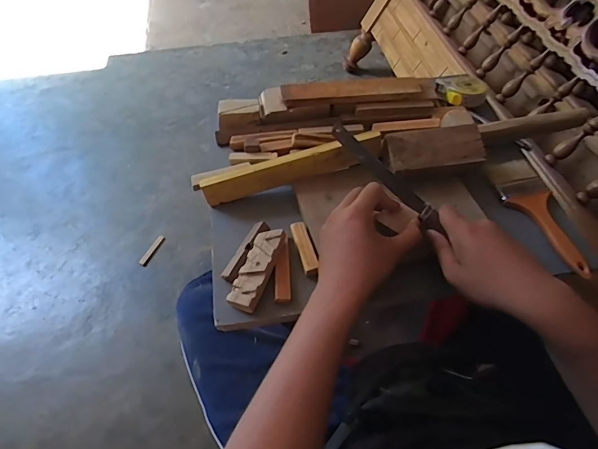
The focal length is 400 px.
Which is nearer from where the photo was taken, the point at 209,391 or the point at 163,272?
the point at 209,391

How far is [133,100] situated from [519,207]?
4.754ft

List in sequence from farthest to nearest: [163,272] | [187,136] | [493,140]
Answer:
[187,136] → [163,272] → [493,140]

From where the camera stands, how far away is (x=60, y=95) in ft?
5.071

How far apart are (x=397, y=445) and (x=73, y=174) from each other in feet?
4.350

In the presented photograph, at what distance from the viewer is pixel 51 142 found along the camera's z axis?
1.405 metres

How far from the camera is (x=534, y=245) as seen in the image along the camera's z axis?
49.3cm

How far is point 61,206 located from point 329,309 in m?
1.163

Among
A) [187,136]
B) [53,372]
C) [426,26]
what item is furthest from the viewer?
[187,136]

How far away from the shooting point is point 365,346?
3.004 ft

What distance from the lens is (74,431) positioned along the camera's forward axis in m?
0.841

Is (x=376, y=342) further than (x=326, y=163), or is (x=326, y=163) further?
(x=376, y=342)

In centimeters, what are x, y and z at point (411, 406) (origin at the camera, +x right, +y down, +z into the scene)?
(11.9, 19.3, 41.9)

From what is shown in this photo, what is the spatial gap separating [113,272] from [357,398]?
83.5cm

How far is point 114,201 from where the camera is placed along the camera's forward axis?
49.06 inches

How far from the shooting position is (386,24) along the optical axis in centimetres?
138.5

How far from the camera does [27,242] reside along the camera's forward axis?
3.743ft

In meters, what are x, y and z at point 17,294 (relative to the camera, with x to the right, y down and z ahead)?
(-0.739, 0.184, 1.041)

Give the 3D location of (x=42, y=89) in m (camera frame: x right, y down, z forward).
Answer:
(-1.016, -0.534, 1.569)

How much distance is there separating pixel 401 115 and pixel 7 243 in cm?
115.4

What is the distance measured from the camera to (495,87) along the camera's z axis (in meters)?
1.048

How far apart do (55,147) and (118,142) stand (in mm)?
213

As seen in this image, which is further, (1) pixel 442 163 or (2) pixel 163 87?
(2) pixel 163 87
